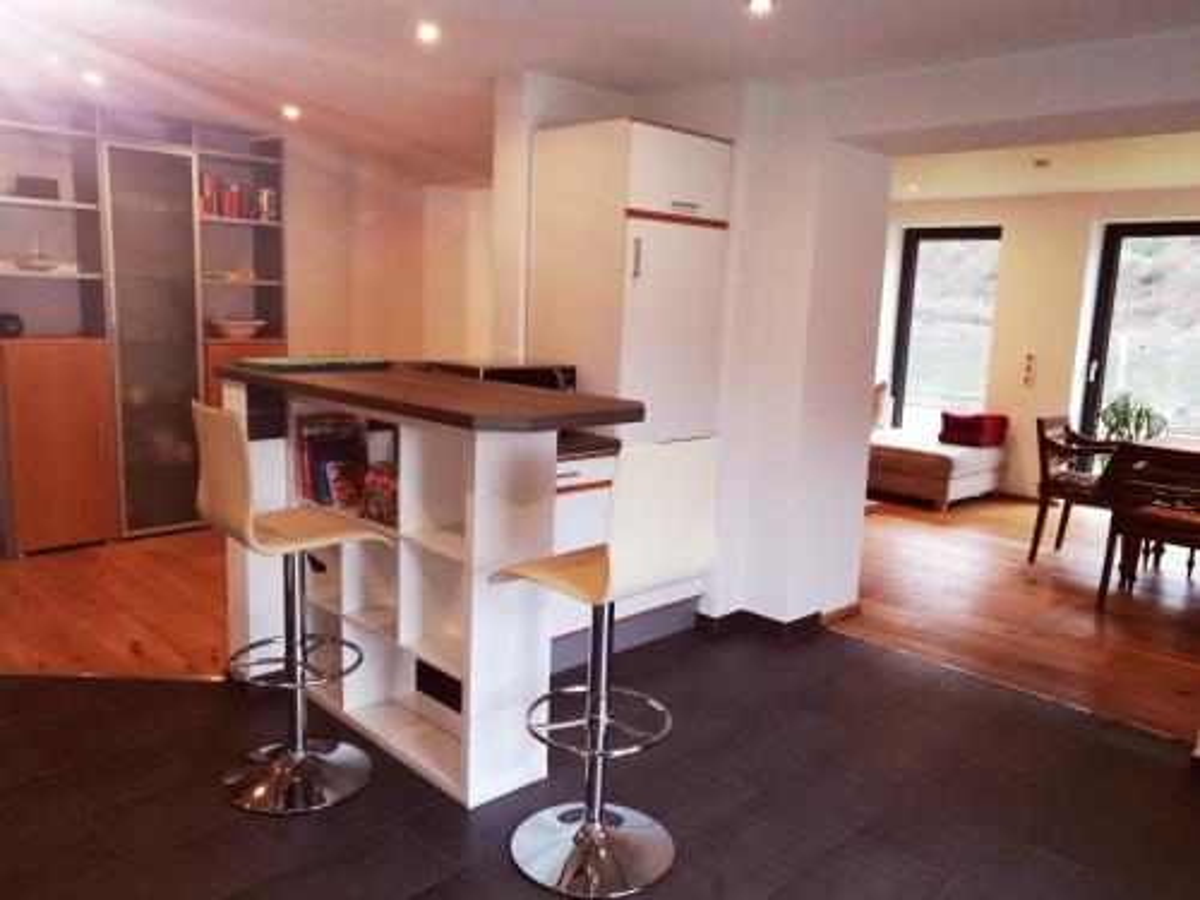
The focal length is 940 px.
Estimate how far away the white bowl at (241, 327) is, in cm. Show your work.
Opposite edges: (212, 324), (265, 325)
Physical size ≈ 32.1 cm
Size in the image = sqrt((265 - 212)^2 + (325 - 324)^2) = 53 px
Distance from the camera = focal length * physical size / size in the image = 940 * 32.1 / 53 = 569.3 cm
